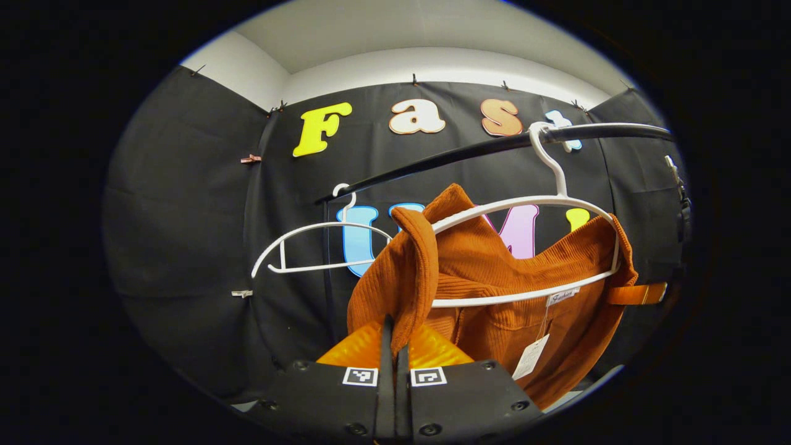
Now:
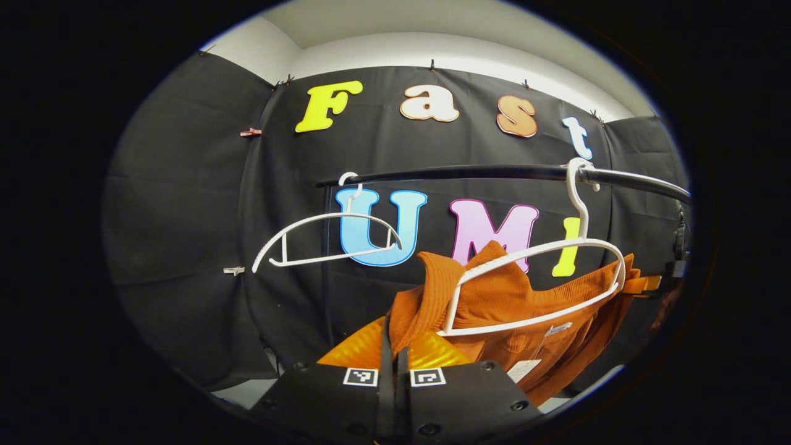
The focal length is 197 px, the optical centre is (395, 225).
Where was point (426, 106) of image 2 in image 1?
[413, 120]
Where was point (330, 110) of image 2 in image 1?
[323, 133]
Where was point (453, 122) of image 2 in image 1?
[440, 132]
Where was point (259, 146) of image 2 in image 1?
[260, 172]
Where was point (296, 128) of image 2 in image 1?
[294, 153]
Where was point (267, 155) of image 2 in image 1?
[268, 180]
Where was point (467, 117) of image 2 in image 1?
[453, 125]
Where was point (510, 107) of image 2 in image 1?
[493, 110]
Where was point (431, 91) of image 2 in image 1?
[416, 104]
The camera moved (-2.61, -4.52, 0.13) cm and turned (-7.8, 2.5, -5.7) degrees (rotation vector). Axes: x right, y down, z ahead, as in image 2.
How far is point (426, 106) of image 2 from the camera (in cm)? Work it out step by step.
Same point in image 1: (413, 120)
Lens distortion: too large to triangulate
Depth ≈ 68.4 cm
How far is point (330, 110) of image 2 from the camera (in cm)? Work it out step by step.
Same point in image 1: (323, 133)
Lens distortion: too large to triangulate
Depth ≈ 72.3 cm
